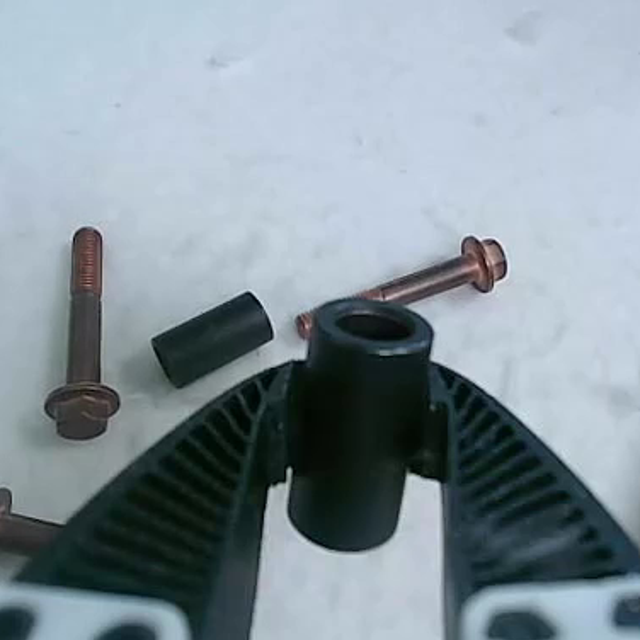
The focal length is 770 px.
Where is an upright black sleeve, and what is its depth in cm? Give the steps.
Position in the image: (365, 422)
Endpoints: (364, 300), (364, 550)
Size in pixels = 550 - 300 = 250 px
Real size ≈ 4.4 cm
Depth = focal length × real size / size in pixels = 770 × 4.4 / 250 = 13.6 cm
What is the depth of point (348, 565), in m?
0.22
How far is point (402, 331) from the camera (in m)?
0.14
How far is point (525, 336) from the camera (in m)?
0.28
